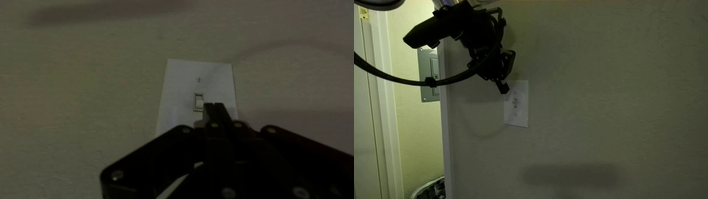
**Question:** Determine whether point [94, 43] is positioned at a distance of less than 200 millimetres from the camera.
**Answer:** No.

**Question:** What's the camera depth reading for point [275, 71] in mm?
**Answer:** 247

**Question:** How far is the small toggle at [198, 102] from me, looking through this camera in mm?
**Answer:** 218

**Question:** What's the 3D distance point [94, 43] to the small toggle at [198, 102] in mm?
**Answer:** 162

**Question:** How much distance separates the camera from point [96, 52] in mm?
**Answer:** 258

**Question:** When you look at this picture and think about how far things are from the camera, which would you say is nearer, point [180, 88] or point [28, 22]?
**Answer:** point [180, 88]

